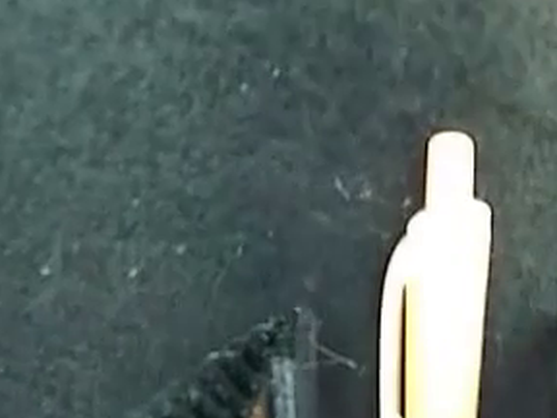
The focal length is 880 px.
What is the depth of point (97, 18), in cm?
12.9
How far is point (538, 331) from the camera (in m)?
0.147
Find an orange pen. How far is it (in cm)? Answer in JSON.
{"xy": [441, 368], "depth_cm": 13.9}
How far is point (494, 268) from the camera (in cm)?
14.2
